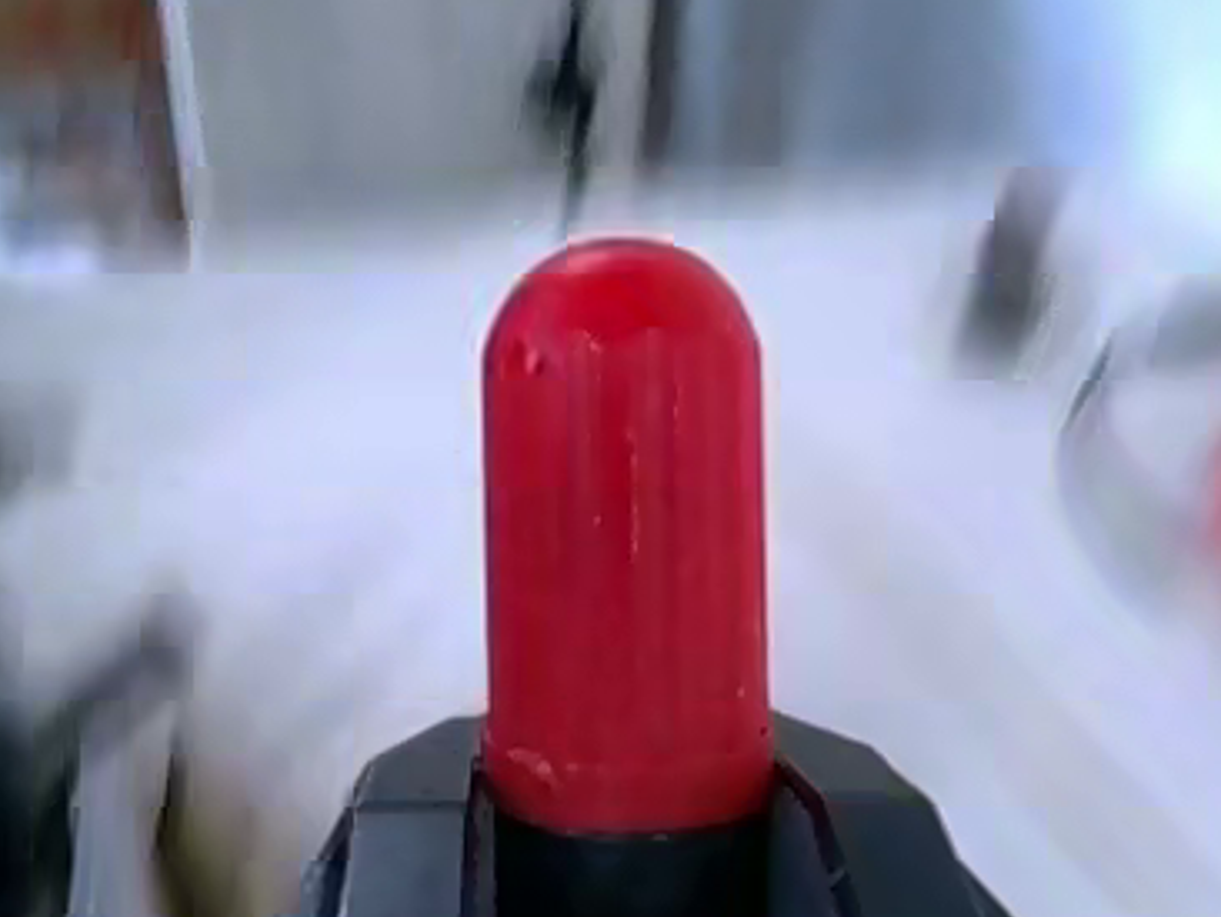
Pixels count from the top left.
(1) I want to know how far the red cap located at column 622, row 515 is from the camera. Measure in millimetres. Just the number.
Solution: 76
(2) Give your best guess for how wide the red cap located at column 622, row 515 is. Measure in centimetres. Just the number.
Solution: 1.7
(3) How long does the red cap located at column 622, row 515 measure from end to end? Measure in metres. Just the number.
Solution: 0.035
